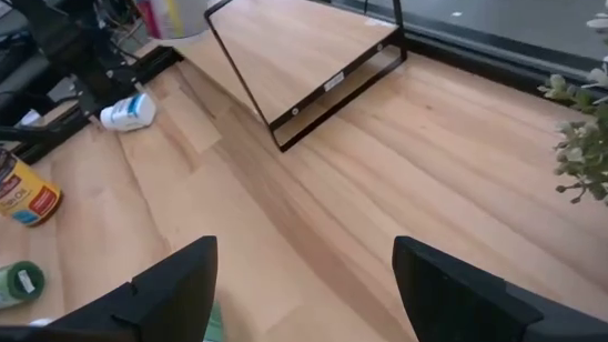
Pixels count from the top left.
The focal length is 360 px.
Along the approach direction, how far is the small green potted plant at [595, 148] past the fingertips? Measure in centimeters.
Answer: 6 centimeters.
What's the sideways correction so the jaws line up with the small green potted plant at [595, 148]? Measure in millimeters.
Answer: 133 millimeters to the right.
